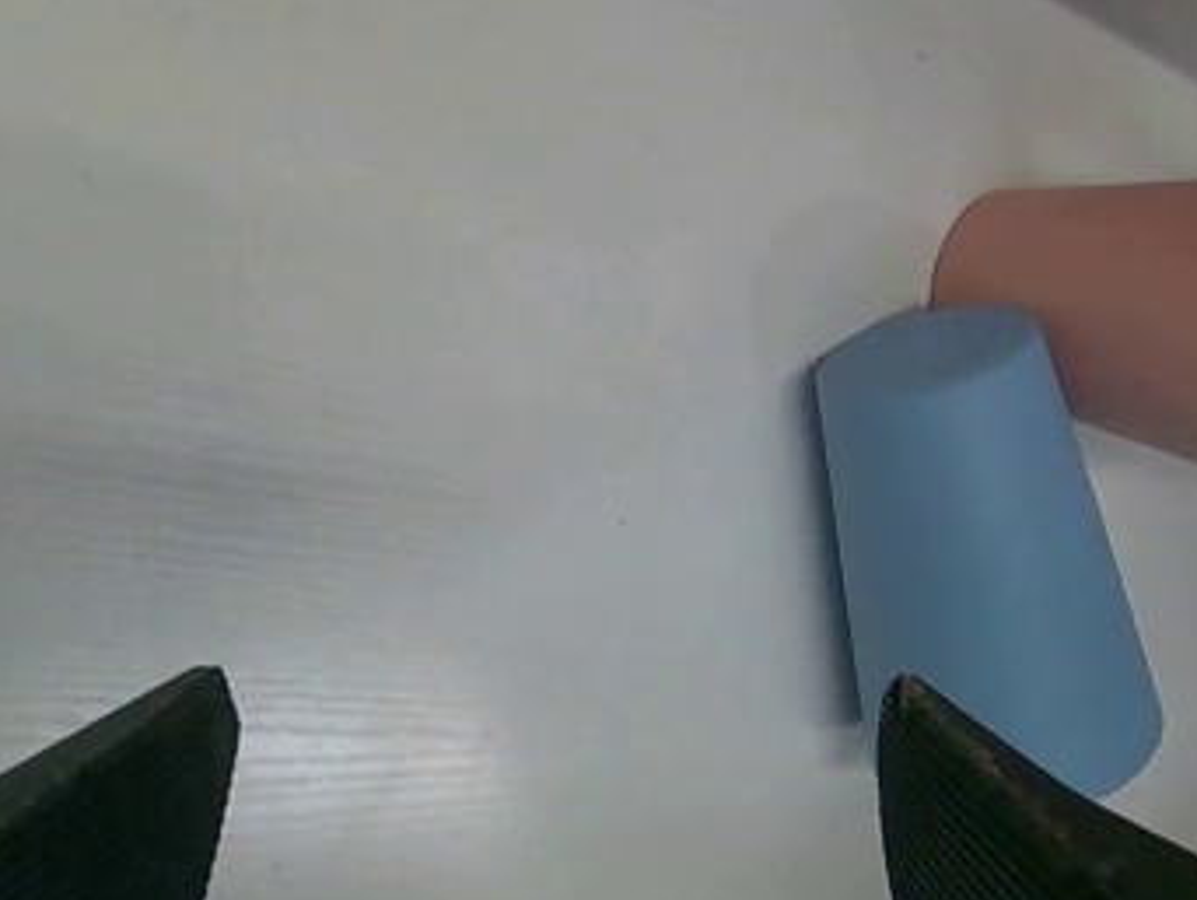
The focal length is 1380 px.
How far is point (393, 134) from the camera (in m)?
0.289
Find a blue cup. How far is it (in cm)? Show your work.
Position in the image: (971, 541)
Endpoints: (848, 601), (1099, 525)
Apparent span = sqrt((1099 - 848)^2 + (601 - 525)^2) = 262 px
True span: about 7.1 cm
Distance = focal length * true span / apparent span = 1380 * 7.1 / 262 = 37.4 cm
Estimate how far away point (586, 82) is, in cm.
31.6
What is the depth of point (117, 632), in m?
0.278
